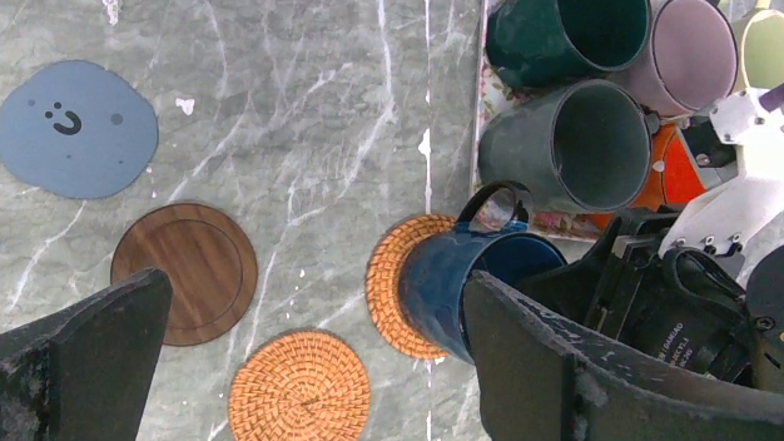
**Determine whether the grey-blue coaster at (77, 133) is wider than 5 centimetres. Write 1 for yes and 0 for no.**
1

**i need the depth for the tan woven coaster at (298, 411)
Write numbers in words.**
thirty-six centimetres

**What's the z-distance of the dark brown coaster at (183, 239) from the camera? Write numbers in words.**
thirty-four centimetres

